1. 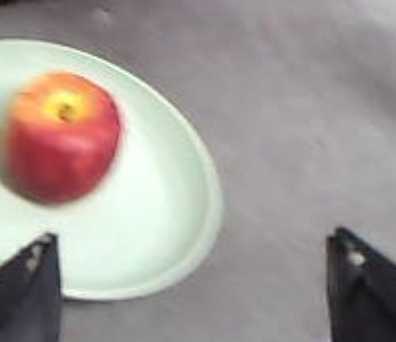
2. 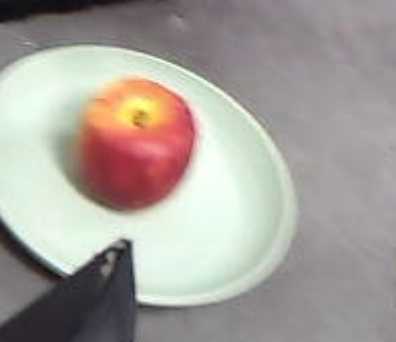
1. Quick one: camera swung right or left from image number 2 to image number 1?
right
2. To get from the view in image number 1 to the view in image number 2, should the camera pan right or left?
left
